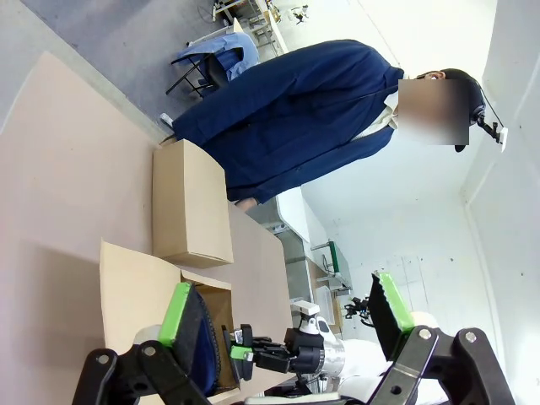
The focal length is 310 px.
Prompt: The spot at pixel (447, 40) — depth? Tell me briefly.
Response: In camera coordinates, the spot at pixel (447, 40) has a depth of 2533 millimeters.

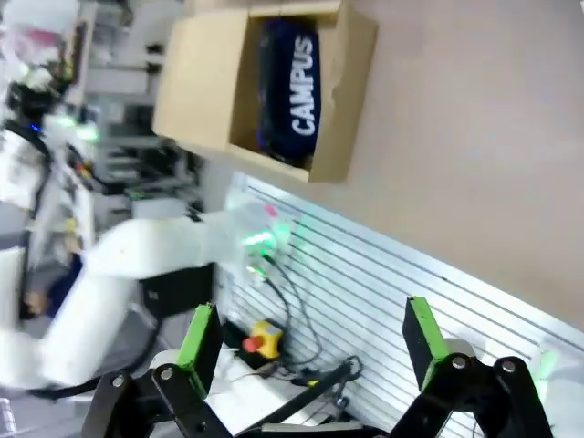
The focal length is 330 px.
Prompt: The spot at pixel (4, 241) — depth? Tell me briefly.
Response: In camera coordinates, the spot at pixel (4, 241) has a depth of 3479 millimeters.

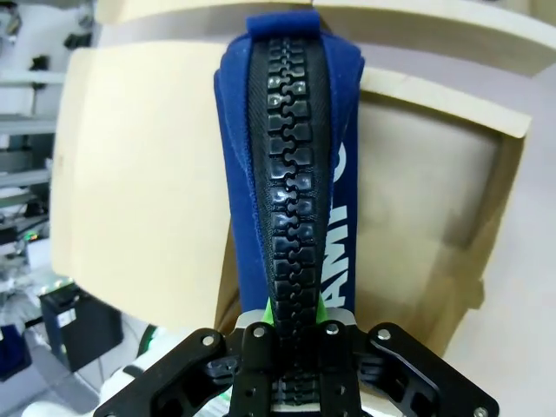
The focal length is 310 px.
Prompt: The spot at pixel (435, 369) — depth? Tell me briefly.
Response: In camera coordinates, the spot at pixel (435, 369) has a depth of 83 millimeters.

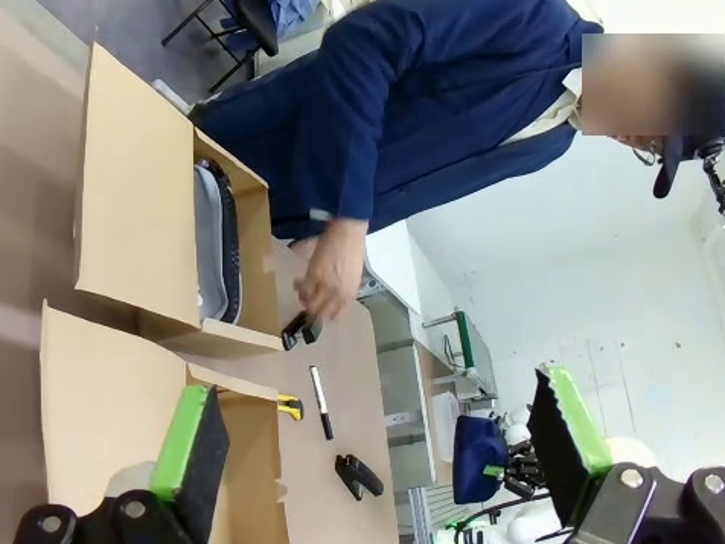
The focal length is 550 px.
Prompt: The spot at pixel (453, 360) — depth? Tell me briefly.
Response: In camera coordinates, the spot at pixel (453, 360) has a depth of 2468 millimeters.

